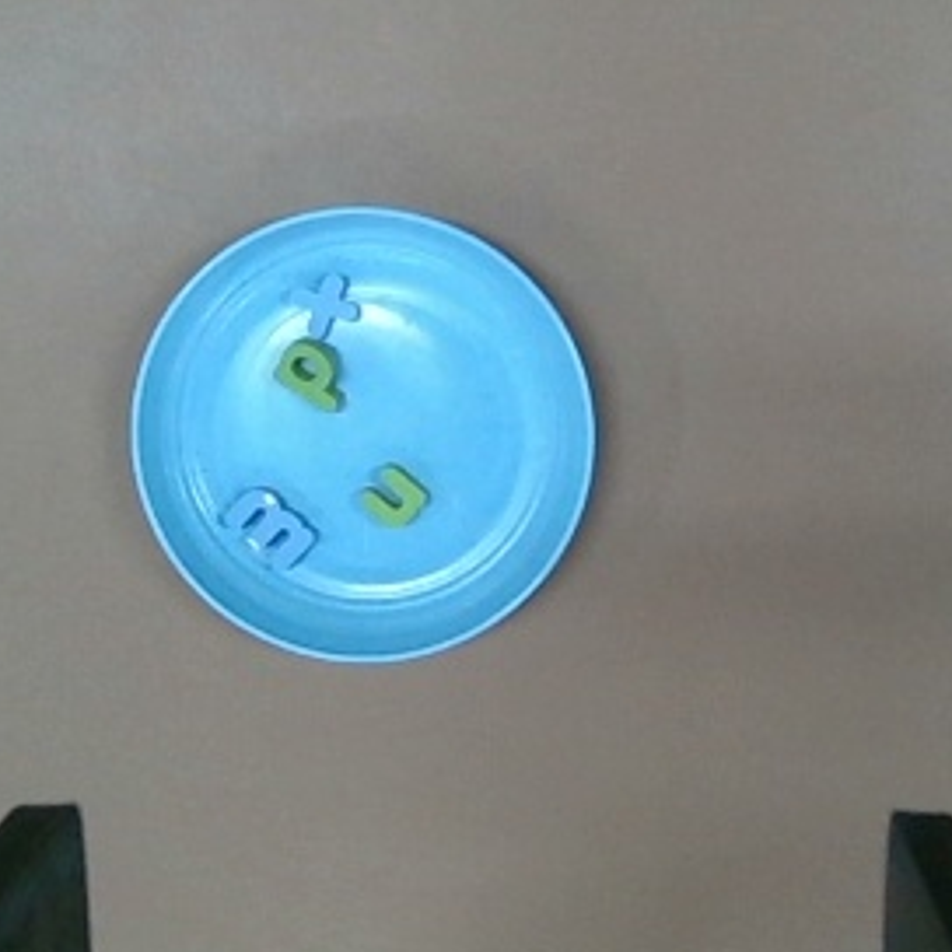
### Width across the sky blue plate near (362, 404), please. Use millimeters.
198 mm

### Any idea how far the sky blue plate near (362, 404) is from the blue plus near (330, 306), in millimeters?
46 mm

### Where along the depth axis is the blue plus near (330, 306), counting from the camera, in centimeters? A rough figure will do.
59 cm

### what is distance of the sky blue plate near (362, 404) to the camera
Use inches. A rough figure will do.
24 in

